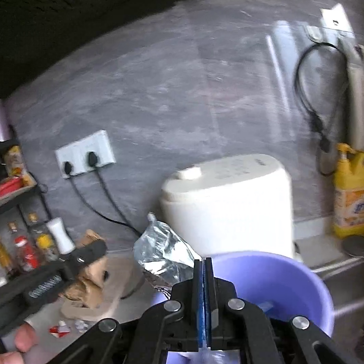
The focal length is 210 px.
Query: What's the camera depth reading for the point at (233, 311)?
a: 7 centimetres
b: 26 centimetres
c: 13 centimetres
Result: a
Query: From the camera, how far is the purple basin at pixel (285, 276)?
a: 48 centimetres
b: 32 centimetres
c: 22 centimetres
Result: c
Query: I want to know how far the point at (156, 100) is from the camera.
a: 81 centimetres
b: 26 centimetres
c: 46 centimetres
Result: c
